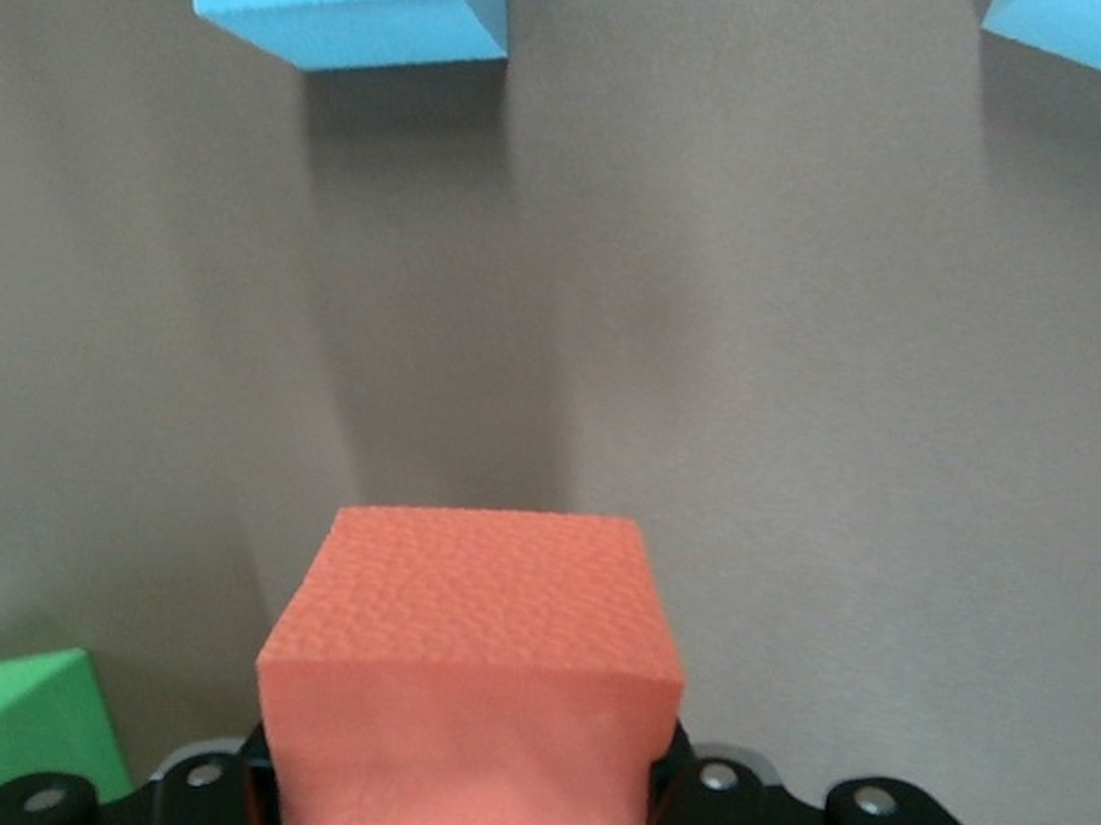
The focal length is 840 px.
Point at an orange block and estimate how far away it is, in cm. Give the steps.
Pixel: (469, 672)
Opposite edges: (264, 714), (676, 714)
Size in pixels = 676 - 264 = 412 px
Real size ≈ 5.8 cm
Distance from the camera = focal length * real size / size in pixels = 840 * 5.8 / 412 = 11.8 cm
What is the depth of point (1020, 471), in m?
0.227
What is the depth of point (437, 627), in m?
0.122
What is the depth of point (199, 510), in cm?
27.0
